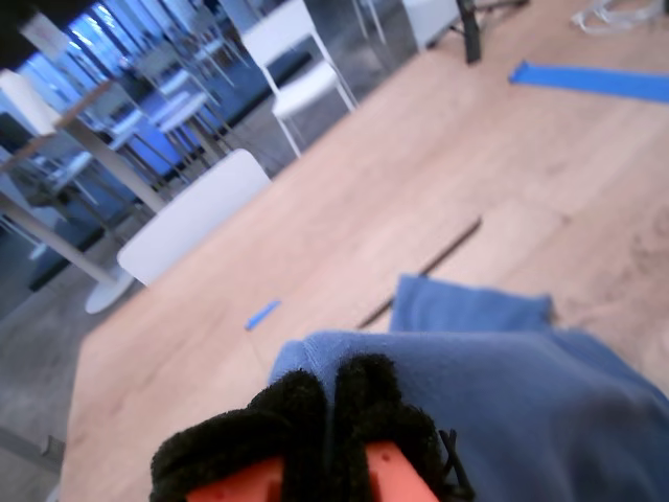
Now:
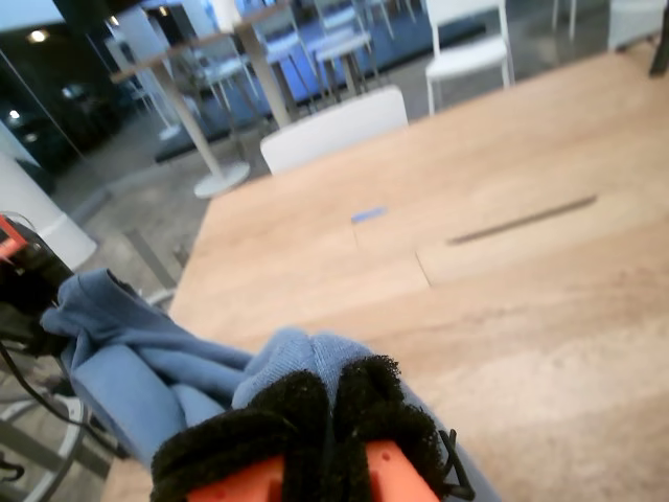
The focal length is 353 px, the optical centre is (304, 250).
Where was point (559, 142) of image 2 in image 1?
[419, 164]
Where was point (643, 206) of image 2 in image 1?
[531, 214]
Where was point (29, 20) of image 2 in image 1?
out of view
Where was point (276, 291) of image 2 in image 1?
hidden
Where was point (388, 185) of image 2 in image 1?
[272, 265]
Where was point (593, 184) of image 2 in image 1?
[470, 203]
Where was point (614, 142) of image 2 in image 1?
[469, 148]
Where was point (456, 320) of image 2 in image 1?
hidden
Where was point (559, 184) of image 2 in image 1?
[438, 213]
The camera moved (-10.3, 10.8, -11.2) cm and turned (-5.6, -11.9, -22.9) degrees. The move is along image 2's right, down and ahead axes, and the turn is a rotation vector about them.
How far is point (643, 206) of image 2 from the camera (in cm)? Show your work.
In image 1: (531, 214)
Lens distortion: small
Without the rotation = (531, 214) rotated by (5.6, 11.9, 22.9) degrees = (654, 295)
Shift in y = 295 − 206 = 89 px
Pixels from centre = 295 − 250 = 45 px
Depth = (focal length × move down − pixels from centre × move ahead) / shift = (353 × 10.8 − 45 × (-11.2)) / 89 = (3812.4 − (-504)) / 89 = 4316.4 / 89 = 48.5 cm
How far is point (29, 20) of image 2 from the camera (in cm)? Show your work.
In image 1: out of view, so can't triangulate
Depth by eye ≈ 314.4 cm
